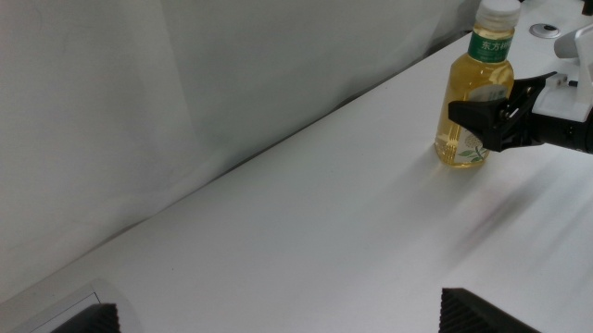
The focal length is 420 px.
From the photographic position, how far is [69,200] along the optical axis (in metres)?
0.418

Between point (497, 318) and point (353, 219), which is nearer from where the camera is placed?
point (497, 318)

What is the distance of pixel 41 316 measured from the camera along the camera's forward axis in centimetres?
44.9

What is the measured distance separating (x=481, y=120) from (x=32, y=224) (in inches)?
17.89

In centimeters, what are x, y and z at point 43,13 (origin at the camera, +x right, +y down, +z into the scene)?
(-18.6, -11.2, 30.3)

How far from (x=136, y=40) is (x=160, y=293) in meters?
0.258

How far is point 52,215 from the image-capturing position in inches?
16.40

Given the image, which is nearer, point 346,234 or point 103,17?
point 103,17

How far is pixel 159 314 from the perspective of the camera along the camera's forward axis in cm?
43.4

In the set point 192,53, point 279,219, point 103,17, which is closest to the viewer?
point 103,17

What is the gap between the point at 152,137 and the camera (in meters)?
0.432

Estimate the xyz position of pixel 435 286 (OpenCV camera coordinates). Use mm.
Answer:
(129, 114, 406)

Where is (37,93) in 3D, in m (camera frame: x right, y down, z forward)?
(-0.210, -0.060, 0.336)

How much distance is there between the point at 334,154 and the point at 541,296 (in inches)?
10.49

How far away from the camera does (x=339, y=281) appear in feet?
1.388

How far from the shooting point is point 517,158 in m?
0.482

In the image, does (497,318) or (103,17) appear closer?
(497,318)

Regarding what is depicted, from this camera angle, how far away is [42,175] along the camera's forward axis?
383 mm

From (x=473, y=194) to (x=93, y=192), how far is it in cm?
40.3

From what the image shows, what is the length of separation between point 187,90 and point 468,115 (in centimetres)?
29.1

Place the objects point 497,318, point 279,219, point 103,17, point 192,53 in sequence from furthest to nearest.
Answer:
point 279,219 → point 192,53 → point 103,17 → point 497,318

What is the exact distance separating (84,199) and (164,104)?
128mm

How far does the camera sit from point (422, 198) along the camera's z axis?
1.542ft
